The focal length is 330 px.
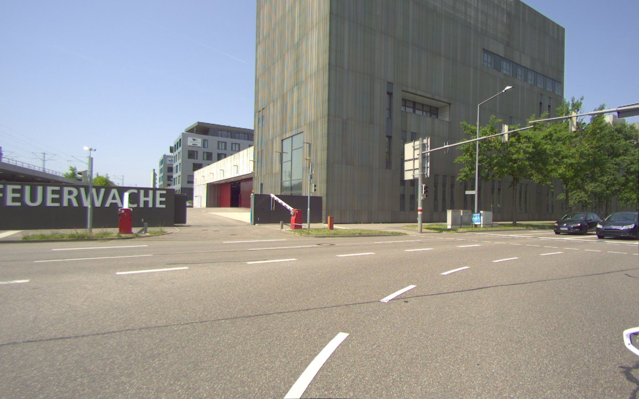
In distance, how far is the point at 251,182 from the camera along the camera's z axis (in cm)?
4999

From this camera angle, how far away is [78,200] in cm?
1839

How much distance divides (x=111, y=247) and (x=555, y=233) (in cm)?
2229

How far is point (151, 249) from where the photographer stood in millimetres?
11239

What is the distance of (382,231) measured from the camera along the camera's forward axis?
19.3m

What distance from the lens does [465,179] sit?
36546 millimetres

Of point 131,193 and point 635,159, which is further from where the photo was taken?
point 635,159

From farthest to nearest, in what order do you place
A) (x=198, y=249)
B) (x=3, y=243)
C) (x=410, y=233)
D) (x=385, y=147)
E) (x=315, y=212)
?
(x=385, y=147) → (x=315, y=212) → (x=410, y=233) → (x=3, y=243) → (x=198, y=249)

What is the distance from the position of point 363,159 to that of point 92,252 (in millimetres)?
22315

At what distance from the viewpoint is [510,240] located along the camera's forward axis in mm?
14940

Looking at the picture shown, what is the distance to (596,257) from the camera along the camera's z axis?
9.58 metres

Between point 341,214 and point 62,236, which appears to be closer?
point 62,236

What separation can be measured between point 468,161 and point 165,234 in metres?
25.4

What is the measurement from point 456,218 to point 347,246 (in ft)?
51.5

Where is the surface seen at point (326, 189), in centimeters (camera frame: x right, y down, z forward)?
(36, -98, 2699)

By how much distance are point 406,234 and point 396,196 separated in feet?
44.1

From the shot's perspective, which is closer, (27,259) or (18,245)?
(27,259)

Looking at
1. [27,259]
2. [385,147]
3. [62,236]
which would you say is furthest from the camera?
[385,147]

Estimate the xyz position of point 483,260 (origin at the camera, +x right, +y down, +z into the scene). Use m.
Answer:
(4.52, 1.56, 9.15)

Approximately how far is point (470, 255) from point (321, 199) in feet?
58.6

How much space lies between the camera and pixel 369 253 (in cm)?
1027

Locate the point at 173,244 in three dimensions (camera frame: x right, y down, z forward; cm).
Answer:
(-577, 160, 1271)

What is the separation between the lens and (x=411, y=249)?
37.3 feet
